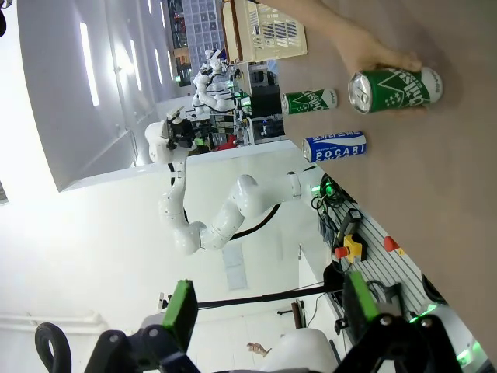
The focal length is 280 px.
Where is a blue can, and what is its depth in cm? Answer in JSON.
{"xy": [344, 144], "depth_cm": 53.8}
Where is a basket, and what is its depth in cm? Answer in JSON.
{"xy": [261, 33], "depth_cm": 68.6}
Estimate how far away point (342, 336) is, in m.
0.93
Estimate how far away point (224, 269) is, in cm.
246.3
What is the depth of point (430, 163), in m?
0.35
